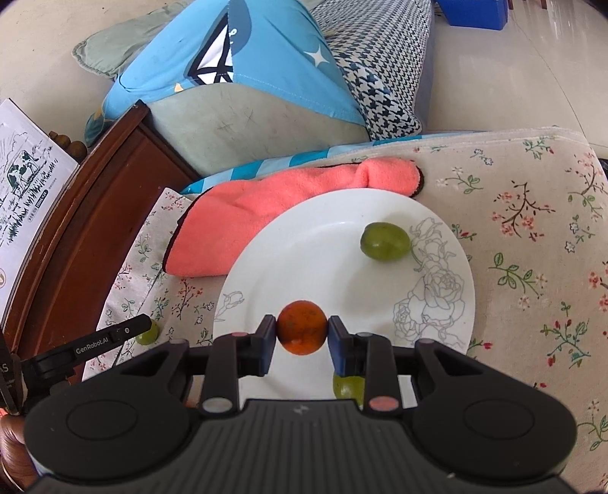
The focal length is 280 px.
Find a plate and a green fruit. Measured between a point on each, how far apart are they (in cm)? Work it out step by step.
Plate: at (307, 254), depth ≈ 23.9 cm
Green fruit: at (383, 241), depth ≈ 18.3 cm
Offset in the image plane ≈ 5.0 cm
Depth offset = 23.9 - 18.3 = 5.6 cm
Total distance = √(offset in the image plane² + depth offset²) = √(5.0² + 5.6²) = 7.5 cm
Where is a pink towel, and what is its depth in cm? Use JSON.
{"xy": [227, 217], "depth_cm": 29.4}
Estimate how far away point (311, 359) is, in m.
0.19
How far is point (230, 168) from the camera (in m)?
0.44
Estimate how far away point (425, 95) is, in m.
0.61
